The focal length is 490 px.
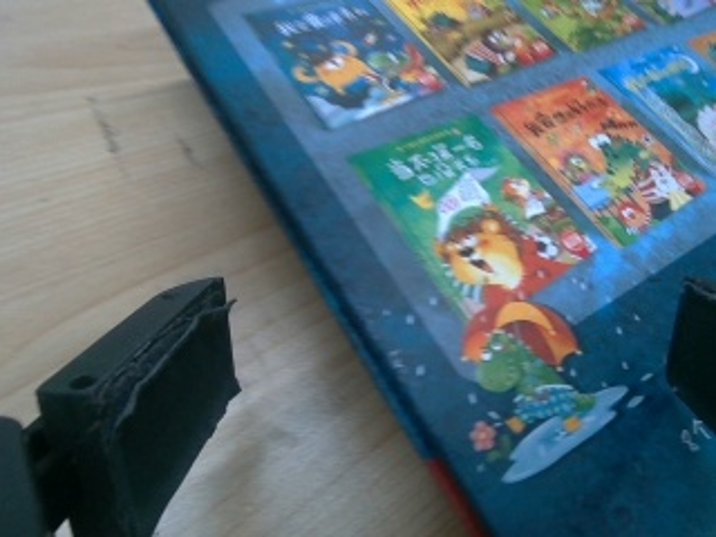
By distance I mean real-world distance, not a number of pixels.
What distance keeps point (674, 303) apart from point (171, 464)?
9.9cm

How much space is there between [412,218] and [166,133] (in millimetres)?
114

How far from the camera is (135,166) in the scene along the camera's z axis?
0.167m

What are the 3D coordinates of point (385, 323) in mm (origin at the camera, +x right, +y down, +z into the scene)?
(5, 10, 92)

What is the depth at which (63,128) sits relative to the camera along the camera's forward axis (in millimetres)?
172

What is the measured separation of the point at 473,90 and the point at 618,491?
0.341ft

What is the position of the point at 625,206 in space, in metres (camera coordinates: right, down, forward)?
(0.064, -0.015, 0.111)

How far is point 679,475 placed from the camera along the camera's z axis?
81 millimetres

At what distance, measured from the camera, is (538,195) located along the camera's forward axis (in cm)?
11.1

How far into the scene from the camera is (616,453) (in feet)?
0.270

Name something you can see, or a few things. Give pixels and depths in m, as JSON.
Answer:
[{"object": "book", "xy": [549, 258], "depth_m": 0.100}]

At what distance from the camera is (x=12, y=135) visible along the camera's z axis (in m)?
0.168

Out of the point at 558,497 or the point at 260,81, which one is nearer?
the point at 558,497

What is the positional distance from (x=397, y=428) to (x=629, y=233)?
0.249ft

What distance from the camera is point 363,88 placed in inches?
5.05

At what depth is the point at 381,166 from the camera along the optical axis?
0.363 feet

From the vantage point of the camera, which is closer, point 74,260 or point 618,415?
point 618,415
